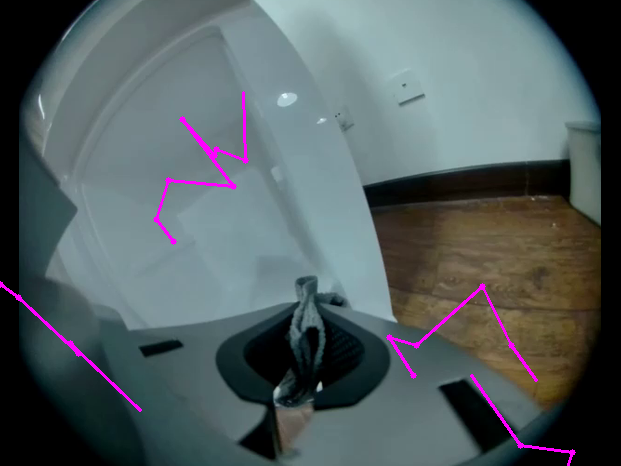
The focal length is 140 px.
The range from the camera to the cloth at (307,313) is 9.5 cm.
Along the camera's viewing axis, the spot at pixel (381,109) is 31.7 cm out.
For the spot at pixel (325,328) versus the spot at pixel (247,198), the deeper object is the spot at pixel (247,198).
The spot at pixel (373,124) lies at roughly 36.3 cm from the camera.
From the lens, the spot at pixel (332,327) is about 7.9 cm away.
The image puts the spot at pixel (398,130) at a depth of 32.3 cm.
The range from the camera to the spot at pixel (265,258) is 24.6 cm.
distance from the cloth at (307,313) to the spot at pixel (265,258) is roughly 17.1 cm
